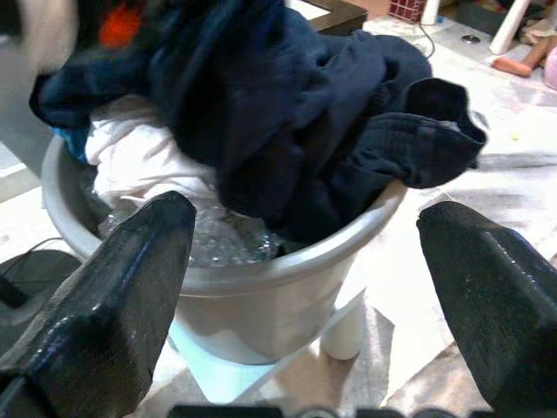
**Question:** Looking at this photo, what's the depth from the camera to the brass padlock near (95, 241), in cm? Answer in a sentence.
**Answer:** I can't find the brass padlock in this picture.

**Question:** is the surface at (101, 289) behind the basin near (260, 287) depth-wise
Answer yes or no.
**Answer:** no

